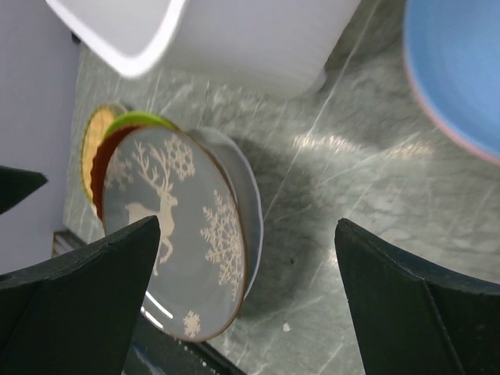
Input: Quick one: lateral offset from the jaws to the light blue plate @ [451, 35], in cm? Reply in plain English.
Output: Something like 13.3 centimetres to the right.
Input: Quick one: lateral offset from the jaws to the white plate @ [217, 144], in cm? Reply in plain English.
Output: Something like 3.4 centimetres to the left.
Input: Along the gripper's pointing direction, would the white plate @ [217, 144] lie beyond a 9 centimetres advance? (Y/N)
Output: Y
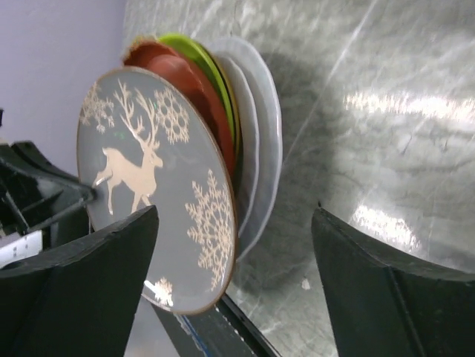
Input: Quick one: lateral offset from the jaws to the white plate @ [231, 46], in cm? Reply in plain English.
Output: Something like 0.5 centimetres to the left.
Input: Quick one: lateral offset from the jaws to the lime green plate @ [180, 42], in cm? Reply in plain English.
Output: Something like 4.8 centimetres to the left.
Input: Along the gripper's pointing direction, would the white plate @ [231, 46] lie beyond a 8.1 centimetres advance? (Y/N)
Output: Y
